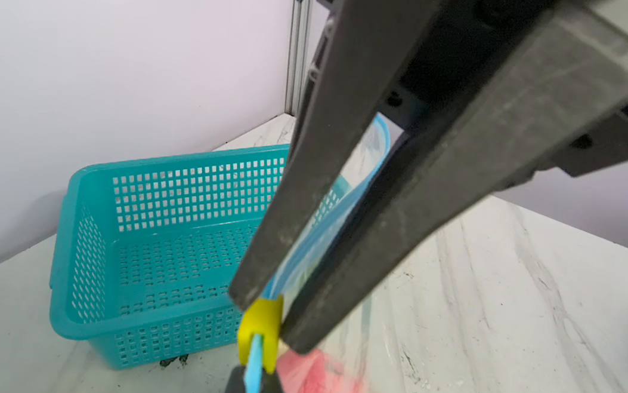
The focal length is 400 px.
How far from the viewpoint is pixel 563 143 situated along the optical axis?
3.25 inches

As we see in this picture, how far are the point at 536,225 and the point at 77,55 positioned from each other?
0.753 m

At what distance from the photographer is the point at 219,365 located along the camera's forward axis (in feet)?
1.441

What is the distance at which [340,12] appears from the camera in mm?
77

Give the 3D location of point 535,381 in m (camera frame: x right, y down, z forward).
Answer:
(0.234, 0.184, 0.493)

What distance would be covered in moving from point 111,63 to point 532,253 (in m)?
0.685

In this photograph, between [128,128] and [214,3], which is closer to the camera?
[128,128]

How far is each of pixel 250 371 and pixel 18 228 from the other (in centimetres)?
59.0

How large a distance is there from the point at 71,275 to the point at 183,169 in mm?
213

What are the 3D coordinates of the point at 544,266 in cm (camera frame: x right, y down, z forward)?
(32.8, 9.1, 65.1)

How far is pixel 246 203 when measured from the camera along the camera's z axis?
616mm

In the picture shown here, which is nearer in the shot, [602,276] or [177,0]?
[177,0]

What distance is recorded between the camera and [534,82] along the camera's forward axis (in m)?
0.078

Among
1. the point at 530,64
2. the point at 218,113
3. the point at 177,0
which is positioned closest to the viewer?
the point at 530,64

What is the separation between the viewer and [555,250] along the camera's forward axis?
687 mm

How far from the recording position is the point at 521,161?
8.1 cm

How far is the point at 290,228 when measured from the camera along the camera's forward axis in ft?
0.274

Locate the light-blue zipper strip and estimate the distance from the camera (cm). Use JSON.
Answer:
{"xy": [255, 383], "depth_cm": 8.7}
